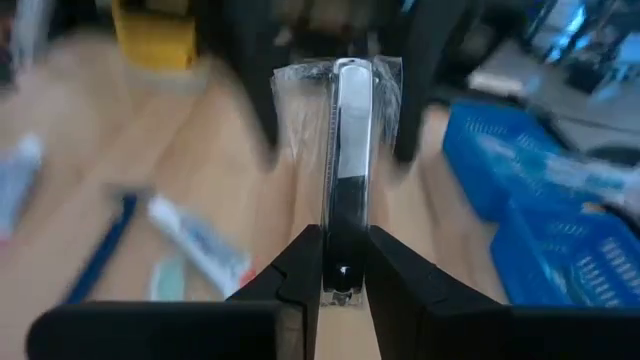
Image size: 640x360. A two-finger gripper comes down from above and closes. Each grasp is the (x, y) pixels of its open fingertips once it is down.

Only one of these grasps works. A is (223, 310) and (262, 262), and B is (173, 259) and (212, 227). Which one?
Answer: B

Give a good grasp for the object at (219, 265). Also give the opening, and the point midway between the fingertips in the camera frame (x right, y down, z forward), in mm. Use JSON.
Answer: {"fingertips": [[169, 262], [217, 225]], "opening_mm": 46, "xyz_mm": [-93, 46, 249]}

